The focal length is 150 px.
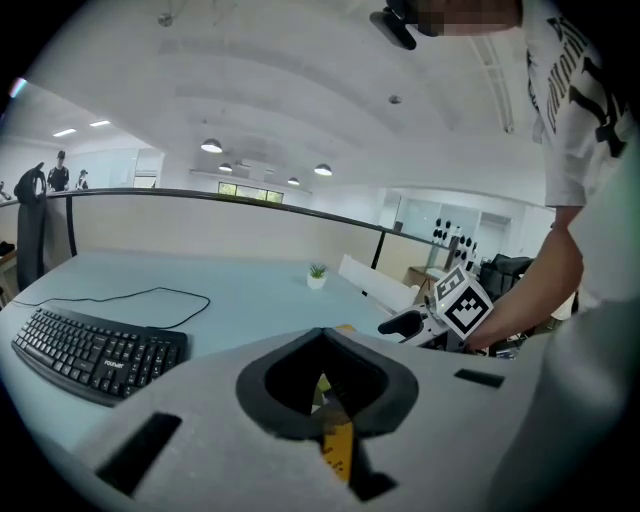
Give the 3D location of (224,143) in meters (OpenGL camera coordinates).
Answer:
(-3.540, 4.121, -4.287)

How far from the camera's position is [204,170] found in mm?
4811

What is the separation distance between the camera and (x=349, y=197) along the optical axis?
197.86 inches

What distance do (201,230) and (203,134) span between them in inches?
239.49

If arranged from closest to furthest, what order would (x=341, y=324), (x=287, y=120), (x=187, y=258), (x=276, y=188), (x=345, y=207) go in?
(x=341, y=324) → (x=187, y=258) → (x=287, y=120) → (x=345, y=207) → (x=276, y=188)

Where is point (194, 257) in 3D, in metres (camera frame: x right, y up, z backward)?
(-0.519, -0.015, -0.519)

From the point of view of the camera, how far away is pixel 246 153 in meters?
5.077

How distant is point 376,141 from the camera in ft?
11.835

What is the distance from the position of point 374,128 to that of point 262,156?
4.401m

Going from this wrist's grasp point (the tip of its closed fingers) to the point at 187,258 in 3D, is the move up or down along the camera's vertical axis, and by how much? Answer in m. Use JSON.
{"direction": "up", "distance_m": 0.035}

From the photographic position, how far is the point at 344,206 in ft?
16.956

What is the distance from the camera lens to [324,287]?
0.553m

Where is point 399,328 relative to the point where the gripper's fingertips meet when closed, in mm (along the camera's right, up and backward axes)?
(160, -104, -166)

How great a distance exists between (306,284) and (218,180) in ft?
22.907

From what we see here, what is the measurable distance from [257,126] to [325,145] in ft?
7.430

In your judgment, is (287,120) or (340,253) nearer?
(340,253)

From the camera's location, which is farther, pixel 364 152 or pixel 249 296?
pixel 364 152

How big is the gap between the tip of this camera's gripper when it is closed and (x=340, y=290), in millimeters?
462

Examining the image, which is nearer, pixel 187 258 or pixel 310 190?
pixel 187 258

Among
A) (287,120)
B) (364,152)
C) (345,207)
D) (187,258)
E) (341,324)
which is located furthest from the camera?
(345,207)

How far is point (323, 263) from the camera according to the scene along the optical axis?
872 millimetres

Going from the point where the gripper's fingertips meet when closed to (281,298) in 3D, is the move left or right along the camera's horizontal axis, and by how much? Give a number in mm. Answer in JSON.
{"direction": "left", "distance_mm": 120}

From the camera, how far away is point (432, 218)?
406.8 centimetres

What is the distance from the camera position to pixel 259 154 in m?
5.227

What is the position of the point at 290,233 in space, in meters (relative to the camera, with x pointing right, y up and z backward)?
(-0.142, 0.100, -0.719)

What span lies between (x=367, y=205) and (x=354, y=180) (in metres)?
0.952

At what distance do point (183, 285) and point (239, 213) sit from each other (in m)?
0.359
